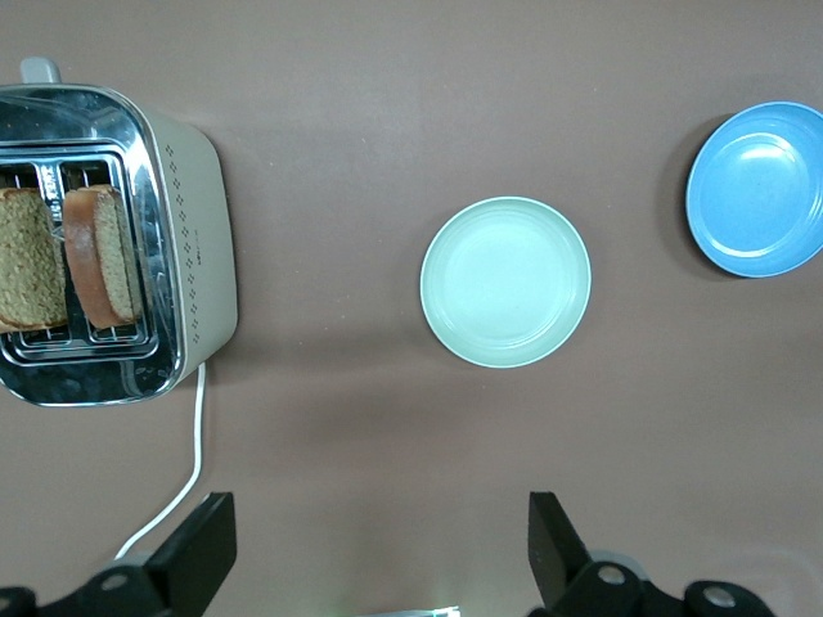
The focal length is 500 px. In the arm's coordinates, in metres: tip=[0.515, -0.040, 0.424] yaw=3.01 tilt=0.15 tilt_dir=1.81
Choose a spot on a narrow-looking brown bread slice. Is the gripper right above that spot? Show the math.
Narrow-looking brown bread slice: at (98, 244)
Spot straight below the gripper: (387, 285)
Error right in the picture ~ -0.197 m
Error up in the picture ~ 0.072 m
Picture right, in the arm's axes = (cos(yaw), sin(yaw)) = (cos(3.01), sin(3.01)) = (-0.991, 0.131)
Picture up, in the arm's axes = (-sin(yaw), cos(yaw)) = (-0.131, -0.991)
Move = error right * picture right + error up * picture up = -0.197 * (-0.991, 0.131) + 0.072 * (-0.131, -0.991) = (0.186, -0.097) m
New position = tip + move = (0.515, -0.040) + (0.186, -0.097) = (0.701, -0.137) m
Length of the move = sqrt(0.186**2 + (-0.097)**2) = 0.210 m
Lined up (within 0.02 m)? 0.210 >= 0.02, so no
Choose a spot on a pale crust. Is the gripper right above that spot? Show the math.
Pale crust: at (79, 205)
Spot straight below the gripper: (387, 285)
Error right in the picture ~ -0.207 m
Error up in the picture ~ 0.100 m
Picture right, in the arm's axes = (cos(yaw), sin(yaw)) = (cos(3.01), sin(3.01)) = (-0.991, 0.131)
Picture up, in the arm's axes = (-sin(yaw), cos(yaw)) = (-0.131, -0.991)
Move = error right * picture right + error up * picture up = -0.207 * (-0.991, 0.131) + 0.100 * (-0.131, -0.991) = (0.192, -0.126) m
New position = tip + move = (0.515, -0.040) + (0.192, -0.126) = (0.707, -0.166) m
Length of the move = sqrt(0.192**2 + (-0.126)**2) = 0.230 m
Lined up (within 0.02 m)? 0.230 >= 0.02, so no
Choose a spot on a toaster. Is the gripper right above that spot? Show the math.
Toaster: at (70, 135)
Spot straight below the gripper: (387, 285)
Error right in the picture ~ -0.226 m
Error up in the picture ~ 0.149 m
Picture right, in the arm's axes = (cos(yaw), sin(yaw)) = (cos(3.01), sin(3.01)) = (-0.991, 0.131)
Picture up, in the arm's axes = (-sin(yaw), cos(yaw)) = (-0.131, -0.991)
Move = error right * picture right + error up * picture up = -0.226 * (-0.991, 0.131) + 0.149 * (-0.131, -0.991) = (0.204, -0.177) m
New position = tip + move = (0.515, -0.040) + (0.204, -0.177) = (0.719, -0.217) m
Length of the move = sqrt(0.204**2 + (-0.177)**2) = 0.270 m
Lined up (within 0.02 m)? 0.270 >= 0.02, so no
